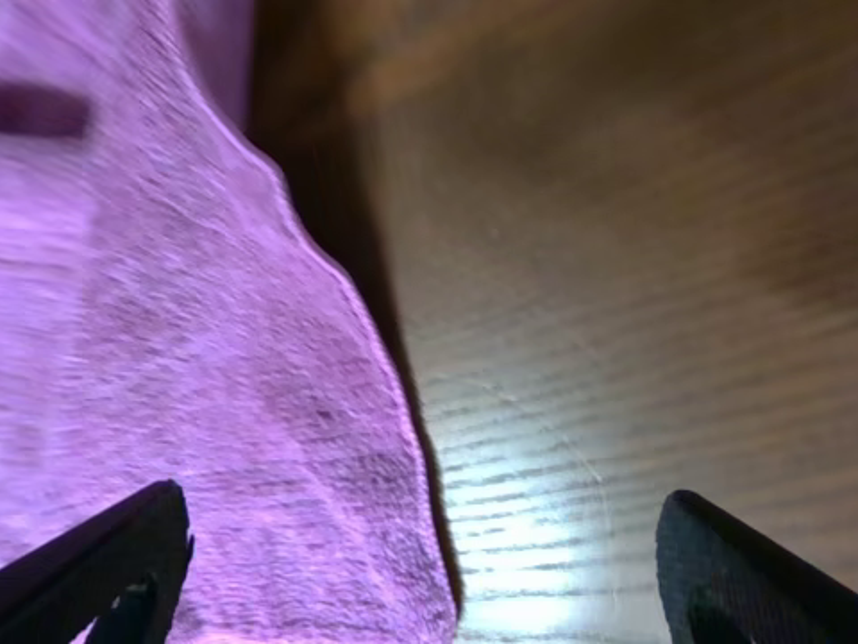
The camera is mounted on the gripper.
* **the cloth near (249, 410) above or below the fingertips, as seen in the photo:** above
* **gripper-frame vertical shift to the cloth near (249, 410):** down 4 centimetres
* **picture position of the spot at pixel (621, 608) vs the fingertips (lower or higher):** lower
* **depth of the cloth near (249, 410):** 19 centimetres
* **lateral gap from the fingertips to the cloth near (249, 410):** left 6 centimetres
